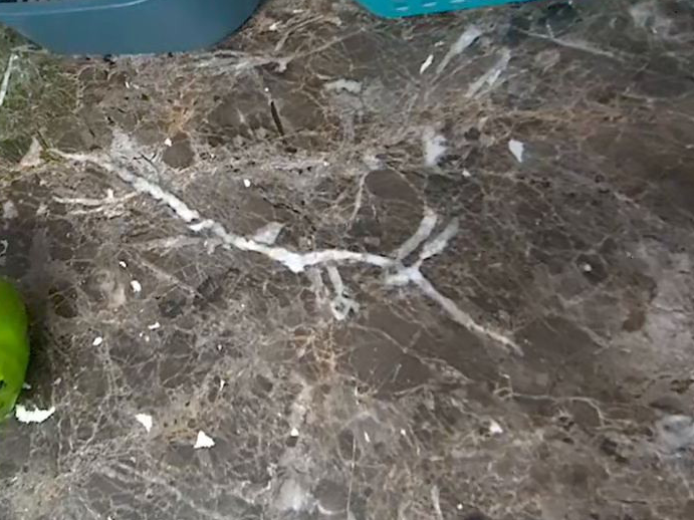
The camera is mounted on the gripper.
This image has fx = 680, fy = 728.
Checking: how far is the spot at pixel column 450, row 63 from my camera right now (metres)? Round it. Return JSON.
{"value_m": 0.29}
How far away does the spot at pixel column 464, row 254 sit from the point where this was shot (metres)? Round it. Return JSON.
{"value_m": 0.27}
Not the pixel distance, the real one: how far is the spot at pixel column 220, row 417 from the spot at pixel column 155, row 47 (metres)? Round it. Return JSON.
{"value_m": 0.16}
